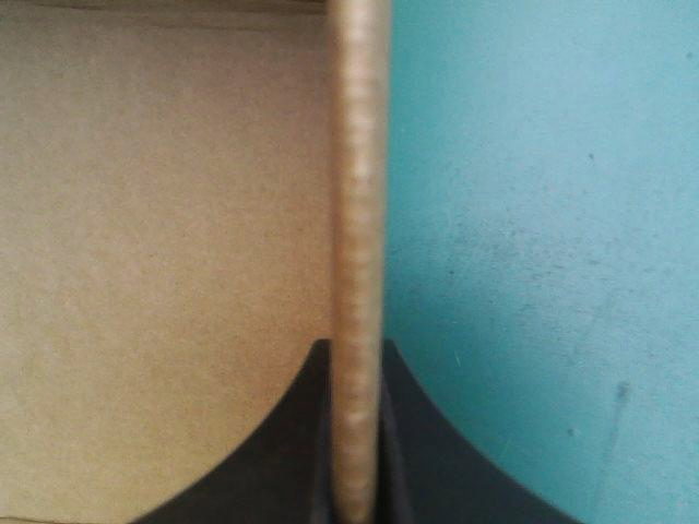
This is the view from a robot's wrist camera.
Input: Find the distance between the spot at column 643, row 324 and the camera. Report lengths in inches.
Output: around 12.7 in
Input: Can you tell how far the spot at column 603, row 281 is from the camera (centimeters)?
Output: around 33.5 cm
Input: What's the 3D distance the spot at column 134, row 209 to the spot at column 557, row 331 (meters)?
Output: around 0.263 m
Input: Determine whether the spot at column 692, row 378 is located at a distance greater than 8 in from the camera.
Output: yes
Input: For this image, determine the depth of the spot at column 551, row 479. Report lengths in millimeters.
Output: around 318 mm
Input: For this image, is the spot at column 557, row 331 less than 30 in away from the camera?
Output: yes
